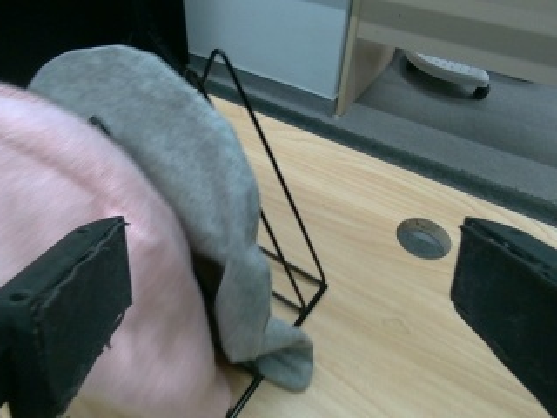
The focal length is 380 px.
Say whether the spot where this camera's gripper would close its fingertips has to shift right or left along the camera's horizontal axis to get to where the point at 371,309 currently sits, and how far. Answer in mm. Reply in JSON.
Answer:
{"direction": "right", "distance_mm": 71}

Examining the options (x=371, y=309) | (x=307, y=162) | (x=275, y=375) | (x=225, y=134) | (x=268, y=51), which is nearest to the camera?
(x=225, y=134)

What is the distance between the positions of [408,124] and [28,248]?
1546 millimetres

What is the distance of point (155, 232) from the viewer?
145 mm

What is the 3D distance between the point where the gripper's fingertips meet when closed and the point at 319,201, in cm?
28.0

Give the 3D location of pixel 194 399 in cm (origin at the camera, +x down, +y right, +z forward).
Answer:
(9.3, -4.1, 18.2)

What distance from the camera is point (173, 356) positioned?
0.165 metres

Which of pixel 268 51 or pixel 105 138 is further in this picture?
pixel 268 51

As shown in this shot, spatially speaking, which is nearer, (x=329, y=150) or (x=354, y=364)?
(x=354, y=364)

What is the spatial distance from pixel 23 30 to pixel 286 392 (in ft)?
5.355

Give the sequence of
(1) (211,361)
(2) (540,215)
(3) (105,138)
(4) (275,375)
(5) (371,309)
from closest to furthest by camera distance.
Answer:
(3) (105,138) → (1) (211,361) → (4) (275,375) → (5) (371,309) → (2) (540,215)

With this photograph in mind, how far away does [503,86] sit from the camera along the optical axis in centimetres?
172.6

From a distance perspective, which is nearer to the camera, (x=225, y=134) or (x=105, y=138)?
(x=105, y=138)

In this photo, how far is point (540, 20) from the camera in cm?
104.2

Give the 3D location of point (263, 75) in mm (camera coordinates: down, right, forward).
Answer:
(-571, -65, 1617)

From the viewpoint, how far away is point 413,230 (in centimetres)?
37.0

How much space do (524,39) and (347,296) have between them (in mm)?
1134

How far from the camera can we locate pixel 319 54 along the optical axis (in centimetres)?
141.7

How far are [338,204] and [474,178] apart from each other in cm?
109.2

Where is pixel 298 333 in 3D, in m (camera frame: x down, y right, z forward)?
(0.079, 0.012, 0.241)

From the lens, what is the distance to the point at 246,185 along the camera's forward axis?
163mm

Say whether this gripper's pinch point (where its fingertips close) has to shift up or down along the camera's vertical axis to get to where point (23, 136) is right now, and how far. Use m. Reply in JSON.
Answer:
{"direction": "up", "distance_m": 0.031}

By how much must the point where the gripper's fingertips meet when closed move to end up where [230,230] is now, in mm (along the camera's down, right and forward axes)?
(3, -24, 54)

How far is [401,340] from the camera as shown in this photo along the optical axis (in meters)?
0.290

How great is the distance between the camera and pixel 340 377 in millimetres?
269

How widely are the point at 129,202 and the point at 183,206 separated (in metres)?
0.038

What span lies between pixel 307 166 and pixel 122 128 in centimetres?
26.8
